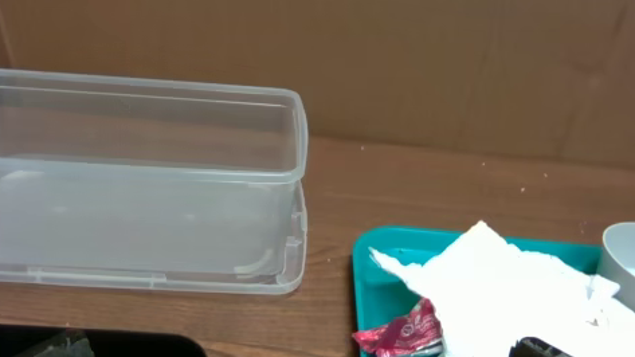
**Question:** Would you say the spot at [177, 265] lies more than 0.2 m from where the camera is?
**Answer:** yes

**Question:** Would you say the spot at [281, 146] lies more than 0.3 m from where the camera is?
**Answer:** yes

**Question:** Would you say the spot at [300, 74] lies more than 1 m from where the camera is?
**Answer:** no

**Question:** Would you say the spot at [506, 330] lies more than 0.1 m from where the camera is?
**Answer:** yes

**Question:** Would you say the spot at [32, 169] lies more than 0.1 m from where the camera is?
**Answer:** yes

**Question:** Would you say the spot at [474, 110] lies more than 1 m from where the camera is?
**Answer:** no

